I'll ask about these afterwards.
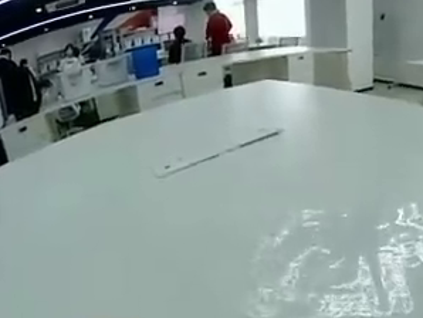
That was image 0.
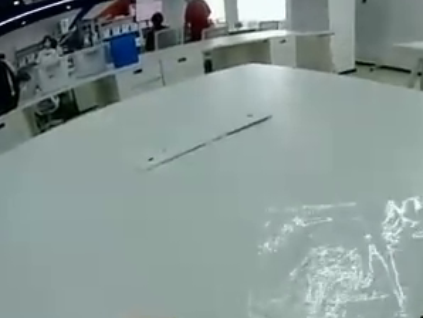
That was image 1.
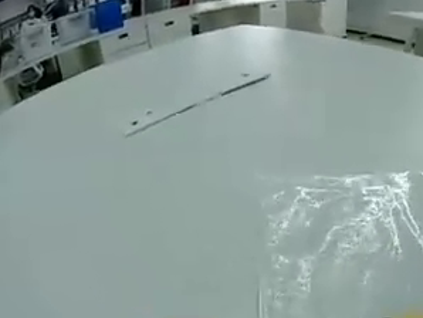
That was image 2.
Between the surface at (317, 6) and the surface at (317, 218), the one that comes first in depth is the surface at (317, 218).
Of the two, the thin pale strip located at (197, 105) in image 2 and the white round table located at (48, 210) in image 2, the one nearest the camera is the white round table.
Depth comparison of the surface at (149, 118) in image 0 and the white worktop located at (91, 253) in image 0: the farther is the surface at (149, 118) in image 0.
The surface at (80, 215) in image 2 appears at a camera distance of 29.9 cm.
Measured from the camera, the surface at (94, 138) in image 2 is 44.9 cm away.
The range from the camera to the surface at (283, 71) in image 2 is 57.3 cm.
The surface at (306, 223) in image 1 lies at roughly 30.8 cm from the camera.
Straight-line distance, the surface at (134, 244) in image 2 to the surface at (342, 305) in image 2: 17.6 cm.
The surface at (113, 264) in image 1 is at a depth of 31.0 cm.
